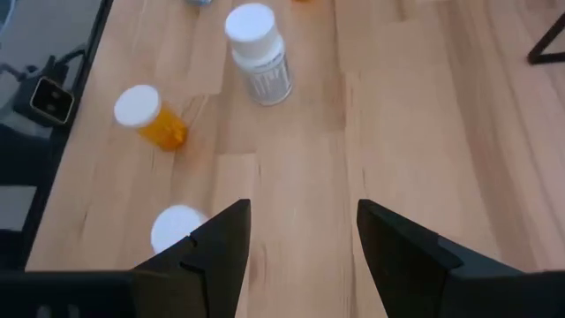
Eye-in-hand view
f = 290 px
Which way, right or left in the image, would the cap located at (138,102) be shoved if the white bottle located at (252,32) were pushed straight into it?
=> Left.
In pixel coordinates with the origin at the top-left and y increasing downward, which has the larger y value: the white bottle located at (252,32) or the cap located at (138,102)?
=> The cap.
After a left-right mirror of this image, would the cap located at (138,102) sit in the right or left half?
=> Right.
